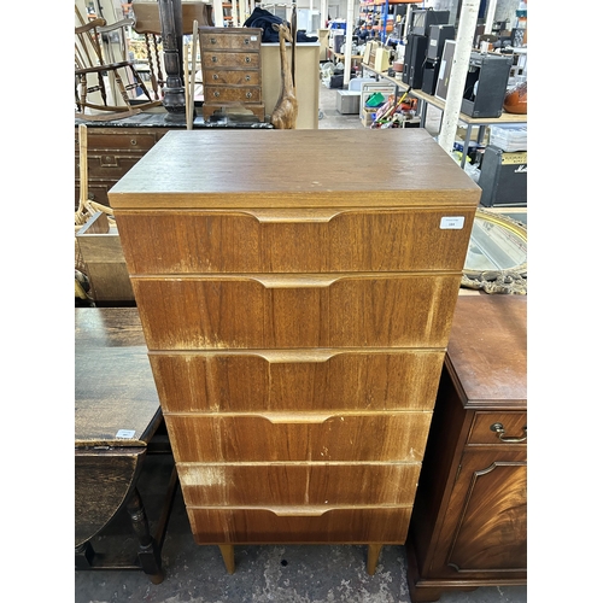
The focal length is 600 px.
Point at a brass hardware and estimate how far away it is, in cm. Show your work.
Pixel: (503, 437)
Endpoints: (490, 427), (525, 440)
Span in the image = sqrt((525 - 490)^2 + (440 - 427)^2) = 37 px
Physical span: about 8.1 cm
Distance = focal length * physical span / span in the image = 600 * 8.1 / 37 = 131.4 cm
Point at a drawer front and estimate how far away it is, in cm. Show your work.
Pixel: (292, 240)
Endpoints: (123, 240), (468, 240)
Span in the image = 468 - 123 = 345 px
Physical span: about 62.3 cm
Distance = focal length * physical span / span in the image = 600 * 62.3 / 345 = 108.3 cm
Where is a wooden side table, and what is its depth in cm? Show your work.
Pixel: (113, 435)
Endpoints: (109, 308), (118, 568)
Span in the image = sqrt((118 - 109)^2 + (568 - 308)^2) = 260 px
Physical span: about 63.1 cm
Distance = focal length * physical span / span in the image = 600 * 63.1 / 260 = 145.6 cm
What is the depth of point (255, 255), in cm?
109.5
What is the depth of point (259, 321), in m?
1.175
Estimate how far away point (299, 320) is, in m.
1.175
